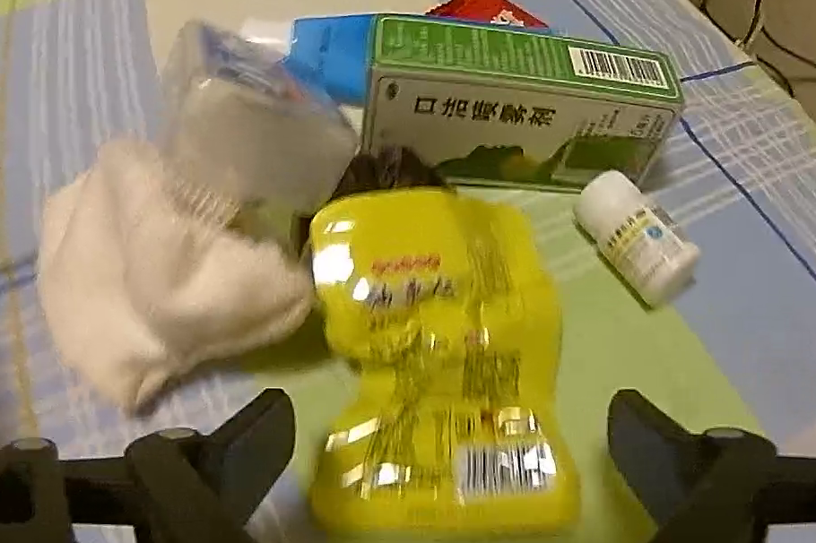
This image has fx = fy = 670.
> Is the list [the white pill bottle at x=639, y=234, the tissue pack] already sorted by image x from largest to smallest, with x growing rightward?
yes
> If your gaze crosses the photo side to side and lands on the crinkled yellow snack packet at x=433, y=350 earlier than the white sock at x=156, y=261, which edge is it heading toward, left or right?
left
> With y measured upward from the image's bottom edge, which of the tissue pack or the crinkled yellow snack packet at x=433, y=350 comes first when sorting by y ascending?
the crinkled yellow snack packet
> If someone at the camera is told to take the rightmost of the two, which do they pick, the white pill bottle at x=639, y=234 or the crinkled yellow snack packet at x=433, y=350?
the white pill bottle
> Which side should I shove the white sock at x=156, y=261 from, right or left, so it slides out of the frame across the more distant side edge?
left
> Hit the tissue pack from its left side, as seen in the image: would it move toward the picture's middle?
yes
